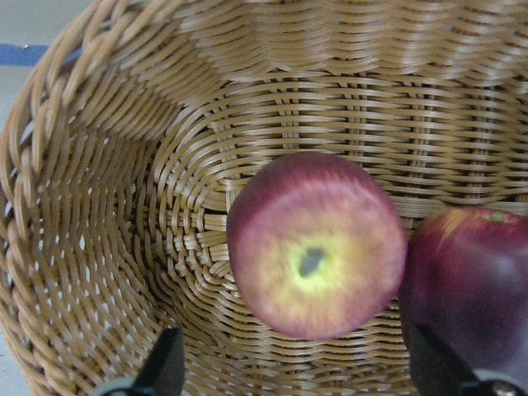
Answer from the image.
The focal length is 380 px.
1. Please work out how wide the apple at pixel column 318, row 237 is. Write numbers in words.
seven centimetres
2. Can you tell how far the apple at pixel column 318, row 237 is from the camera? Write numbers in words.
fourteen centimetres
